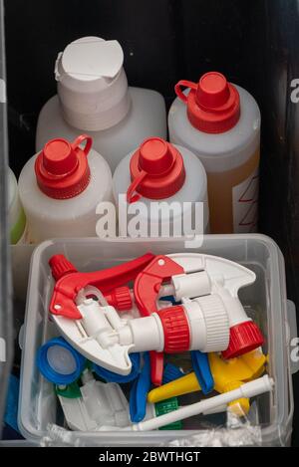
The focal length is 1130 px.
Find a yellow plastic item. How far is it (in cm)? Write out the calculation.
Location: (220, 376)
Edge pixels: (148, 396), (264, 366)
Size in the image = √((264 − 148)² + (396 − 366)²) = 120 px
Physical size ≈ 9.5 cm
Distance from the camera = focal length × physical size / size in the image = 1130 × 9.5 / 120 = 89.5 cm
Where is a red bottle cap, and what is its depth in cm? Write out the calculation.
Location: (155, 170)
Edge pixels: (132, 202), (168, 142)
Size in the image = √((168 − 132)² + (202 − 142)²) = 70 px
Physical size ≈ 5.8 cm
Distance from the camera = focal length × physical size / size in the image = 1130 × 5.8 / 70 = 93.6 cm
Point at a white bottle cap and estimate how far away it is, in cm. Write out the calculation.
Location: (92, 84)
Edge pixels: (88, 37), (97, 130)
Size in the image = √((97 − 88)² + (130 − 37)²) = 93 px
Physical size ≈ 8.3 cm
Distance from the camera = focal length × physical size / size in the image = 1130 × 8.3 / 93 = 100.8 cm
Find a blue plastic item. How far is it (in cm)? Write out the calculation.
Location: (140, 392)
Edge pixels: (134, 422), (148, 352)
Size in the image = √((148 − 134)² + (422 − 352)²) = 71 px
Physical size ≈ 5.6 cm
Distance from the camera = focal length × physical size / size in the image = 1130 × 5.6 / 71 = 89.1 cm
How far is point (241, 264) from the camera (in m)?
0.96
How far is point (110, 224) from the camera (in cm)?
97.7
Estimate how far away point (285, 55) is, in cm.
98.4
